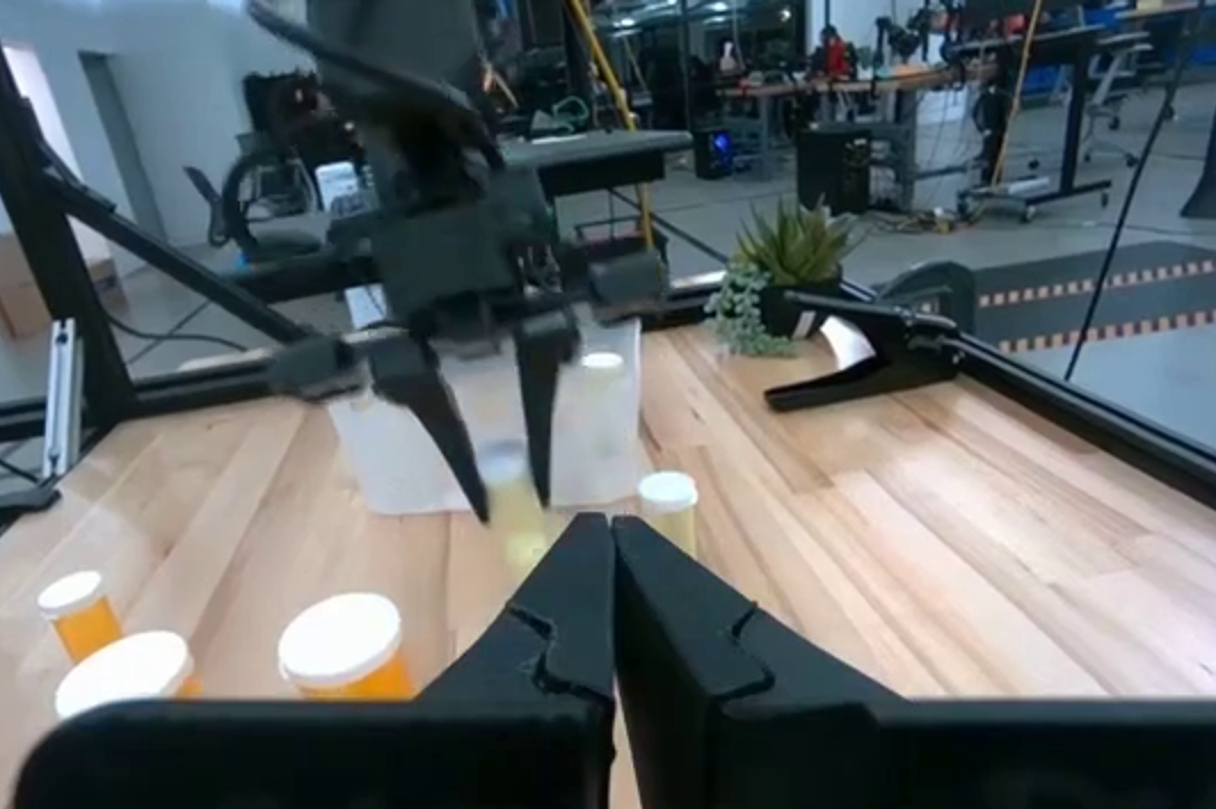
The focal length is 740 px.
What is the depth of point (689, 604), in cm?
7.6
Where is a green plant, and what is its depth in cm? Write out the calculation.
Pixel: (796, 247)
Endpoints: (739, 238), (843, 251)
Apparent size = √((843 - 739)² + (251 - 238)²) = 105 px
Physical size ≈ 8.9 cm
Distance from the camera = focal length · physical size / apparent size = 740 · 8.9 / 105 = 62.7 cm
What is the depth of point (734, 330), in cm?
66.5
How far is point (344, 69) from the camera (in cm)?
26.2
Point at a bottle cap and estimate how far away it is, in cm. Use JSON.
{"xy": [76, 593], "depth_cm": 33.0}
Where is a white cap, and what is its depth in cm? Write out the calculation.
Pixel: (339, 638)
Endpoints: (282, 670), (396, 613)
Apparent size = √((396 - 282)² + (670 - 613)²) = 127 px
Physical size ≈ 4.4 cm
Distance from the camera = focal length · physical size / apparent size = 740 · 4.4 / 127 = 25.6 cm
